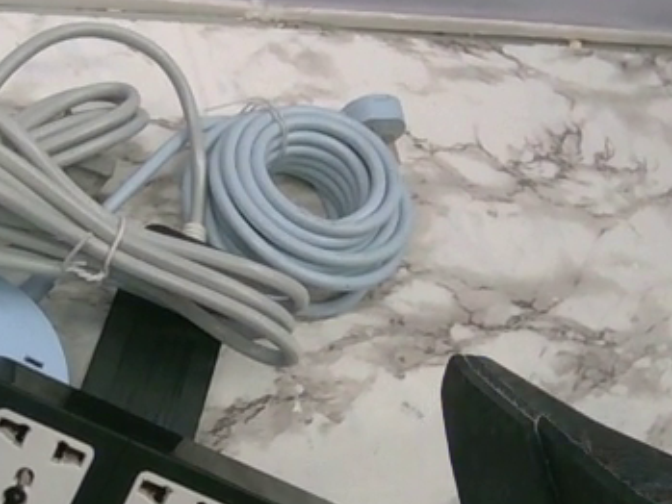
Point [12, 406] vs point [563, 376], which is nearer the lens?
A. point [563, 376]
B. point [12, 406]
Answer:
B.
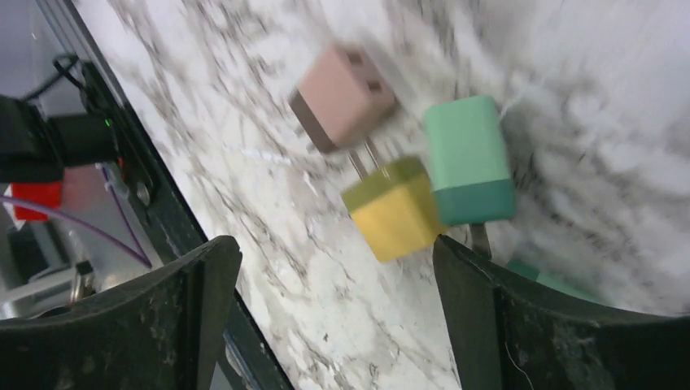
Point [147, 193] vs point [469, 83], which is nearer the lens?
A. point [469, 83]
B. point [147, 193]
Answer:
A.
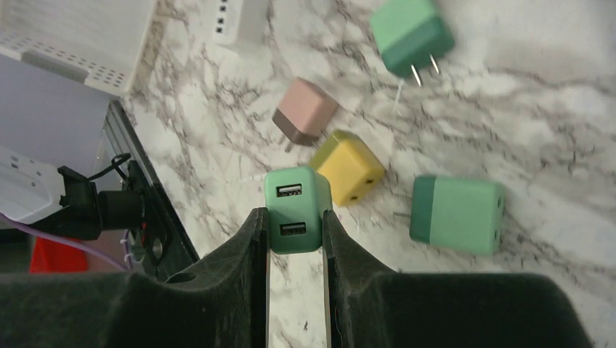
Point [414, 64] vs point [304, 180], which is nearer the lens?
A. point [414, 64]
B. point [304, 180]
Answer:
B.
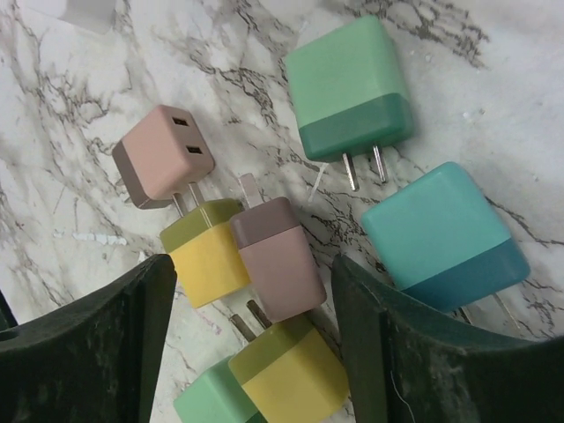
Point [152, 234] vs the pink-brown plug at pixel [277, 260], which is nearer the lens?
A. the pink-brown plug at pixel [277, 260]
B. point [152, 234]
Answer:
A.
